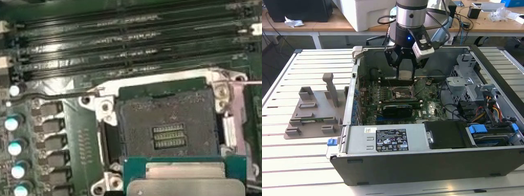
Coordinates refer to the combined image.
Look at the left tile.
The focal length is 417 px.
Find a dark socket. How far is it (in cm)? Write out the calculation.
Location: (168, 128)
Edge pixels: (120, 131), (216, 120)
Size in the image = sqrt((216 - 120)^2 + (131 - 120)^2) = 97 px
Physical size: about 5.8 cm
Distance from the camera = focal length * physical size / size in the image = 417 * 5.8 / 97 = 24.9 cm
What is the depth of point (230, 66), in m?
0.254
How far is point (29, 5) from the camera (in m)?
0.253
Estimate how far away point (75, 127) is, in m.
0.255
